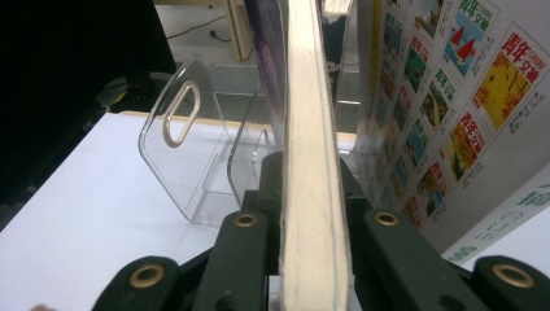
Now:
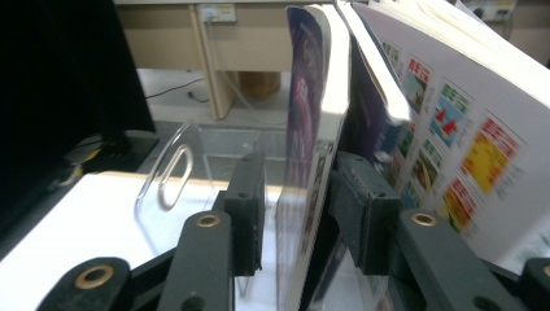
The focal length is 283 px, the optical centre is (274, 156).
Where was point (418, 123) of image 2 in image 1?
[431, 49]
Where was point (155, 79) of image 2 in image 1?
[176, 17]
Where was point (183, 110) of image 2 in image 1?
[205, 51]
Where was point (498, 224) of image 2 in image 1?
[503, 162]
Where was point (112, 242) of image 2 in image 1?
[131, 177]
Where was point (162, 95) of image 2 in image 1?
[185, 34]
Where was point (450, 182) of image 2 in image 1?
[460, 116]
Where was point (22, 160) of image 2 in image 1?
[57, 101]
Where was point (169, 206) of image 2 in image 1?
[176, 143]
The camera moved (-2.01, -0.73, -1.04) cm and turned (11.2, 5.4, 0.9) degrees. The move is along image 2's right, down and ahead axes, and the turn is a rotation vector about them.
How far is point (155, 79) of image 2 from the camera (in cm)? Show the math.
Match in image 1: (176, 17)
Lens distortion: small
Without the rotation = (176, 17) rotated by (-11.2, -5.4, -0.9) degrees = (152, 78)
Shift in x = 152 - 155 = -3 px, too small to triangulate
Depth by eye ~ 223.5 cm
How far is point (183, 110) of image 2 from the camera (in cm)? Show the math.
Match in image 1: (205, 51)
Lens distortion: small
Without the rotation = (205, 51) rotated by (-11.2, -5.4, -0.9) degrees = (179, 110)
Shift in x = 179 - 183 = -4 px, too small to triangulate
Depth by eye ~ 185.8 cm
